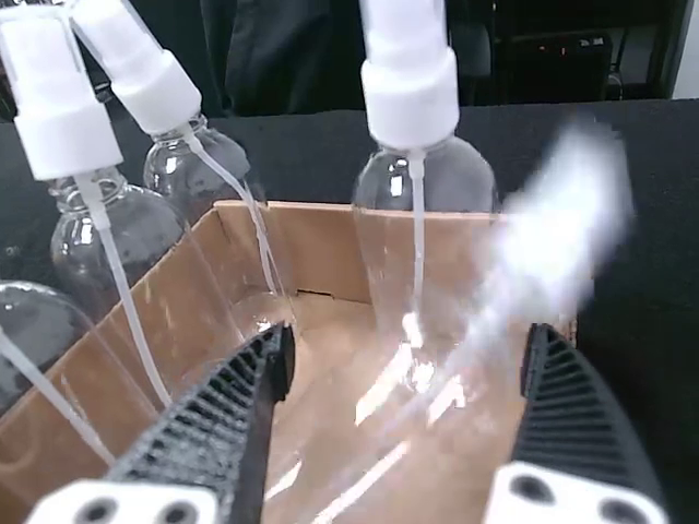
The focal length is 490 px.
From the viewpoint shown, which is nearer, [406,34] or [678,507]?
[406,34]

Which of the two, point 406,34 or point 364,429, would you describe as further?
point 364,429

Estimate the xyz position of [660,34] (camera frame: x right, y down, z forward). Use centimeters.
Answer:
(90.3, -63.4, 140.9)

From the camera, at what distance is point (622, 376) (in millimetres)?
184

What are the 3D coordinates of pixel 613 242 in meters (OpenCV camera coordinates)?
(0.129, -0.007, 0.238)

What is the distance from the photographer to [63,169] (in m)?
0.134

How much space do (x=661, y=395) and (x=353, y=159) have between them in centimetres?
22.8

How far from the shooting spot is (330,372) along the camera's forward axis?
20.7 cm

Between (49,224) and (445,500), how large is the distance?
0.318m

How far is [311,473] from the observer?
0.580ft

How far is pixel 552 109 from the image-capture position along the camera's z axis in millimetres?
343

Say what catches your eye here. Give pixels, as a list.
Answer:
- leaning bottle (546, 241)
- upright bottle (421, 197)

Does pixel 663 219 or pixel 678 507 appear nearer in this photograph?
pixel 678 507

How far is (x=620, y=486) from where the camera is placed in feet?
0.249

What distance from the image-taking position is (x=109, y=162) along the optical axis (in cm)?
14.2

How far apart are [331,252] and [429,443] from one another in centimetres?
9.2

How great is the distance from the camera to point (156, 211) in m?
0.158

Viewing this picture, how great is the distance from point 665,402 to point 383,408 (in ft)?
0.324
